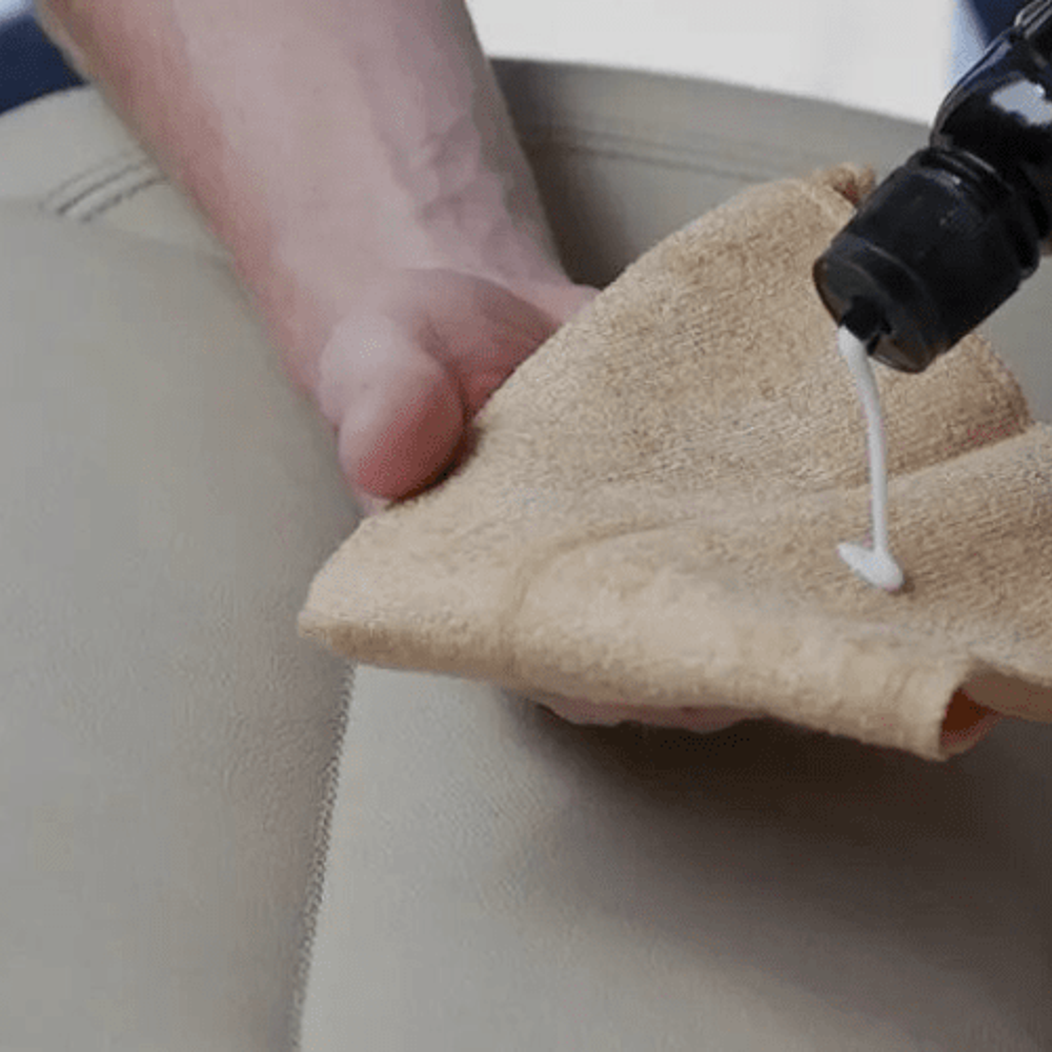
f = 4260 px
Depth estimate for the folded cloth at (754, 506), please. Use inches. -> Around 40.7 inches.
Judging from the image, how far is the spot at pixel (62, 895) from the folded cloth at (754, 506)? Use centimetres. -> I get 19.2 centimetres.
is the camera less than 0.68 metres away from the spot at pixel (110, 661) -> No
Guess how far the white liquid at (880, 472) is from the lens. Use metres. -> 1.008 metres from the camera.
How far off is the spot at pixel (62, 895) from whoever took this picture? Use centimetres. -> Close to 102.5 centimetres.
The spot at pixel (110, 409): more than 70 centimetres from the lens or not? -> Yes
